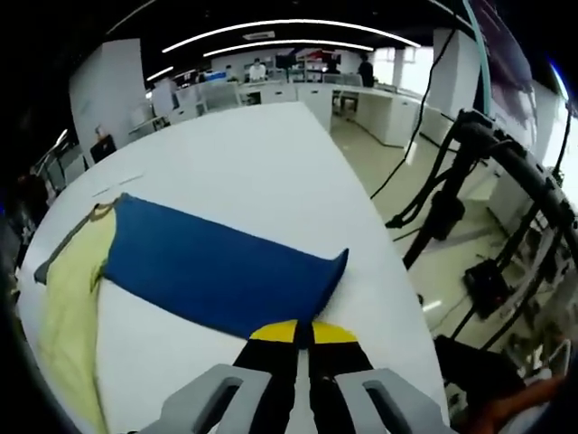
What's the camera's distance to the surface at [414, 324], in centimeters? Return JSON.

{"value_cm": 12.9}

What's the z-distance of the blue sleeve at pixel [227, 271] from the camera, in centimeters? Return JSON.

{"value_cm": 17.0}

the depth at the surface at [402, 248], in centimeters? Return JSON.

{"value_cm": 115.4}

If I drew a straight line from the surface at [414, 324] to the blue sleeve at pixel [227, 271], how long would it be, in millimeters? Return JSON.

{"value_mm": 176}

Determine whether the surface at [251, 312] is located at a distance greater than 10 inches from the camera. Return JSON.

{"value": false}

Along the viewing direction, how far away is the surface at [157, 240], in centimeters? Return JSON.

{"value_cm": 19.8}

